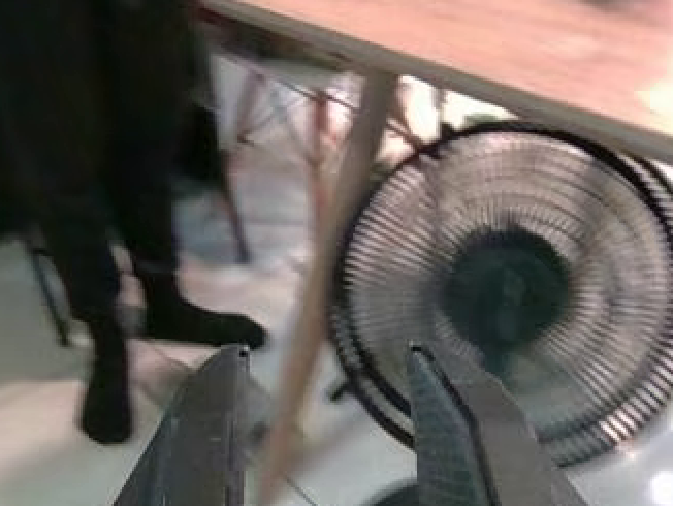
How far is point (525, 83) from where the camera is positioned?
61.0cm

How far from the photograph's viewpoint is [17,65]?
980 millimetres

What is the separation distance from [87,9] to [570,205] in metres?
0.61

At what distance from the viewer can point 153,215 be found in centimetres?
125.0

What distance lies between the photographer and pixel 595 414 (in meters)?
0.81

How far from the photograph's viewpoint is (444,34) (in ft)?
2.31

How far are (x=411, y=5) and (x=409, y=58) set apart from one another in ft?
0.41

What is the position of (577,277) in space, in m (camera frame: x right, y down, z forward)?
(0.229, 0.024, 0.839)

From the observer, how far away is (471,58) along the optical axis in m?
0.66

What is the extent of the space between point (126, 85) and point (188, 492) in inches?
42.10

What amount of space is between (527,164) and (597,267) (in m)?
0.12

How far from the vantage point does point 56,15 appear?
96.2 centimetres

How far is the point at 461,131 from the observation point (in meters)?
0.82

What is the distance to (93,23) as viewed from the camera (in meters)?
1.02

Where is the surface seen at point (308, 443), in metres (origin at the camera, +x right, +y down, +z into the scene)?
(-0.043, 0.279, 1.233)

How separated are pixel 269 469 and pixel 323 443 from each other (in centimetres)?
16.3

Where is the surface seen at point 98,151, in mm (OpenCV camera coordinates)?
(-323, -137, 1105)

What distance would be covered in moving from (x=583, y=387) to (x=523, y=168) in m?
0.22
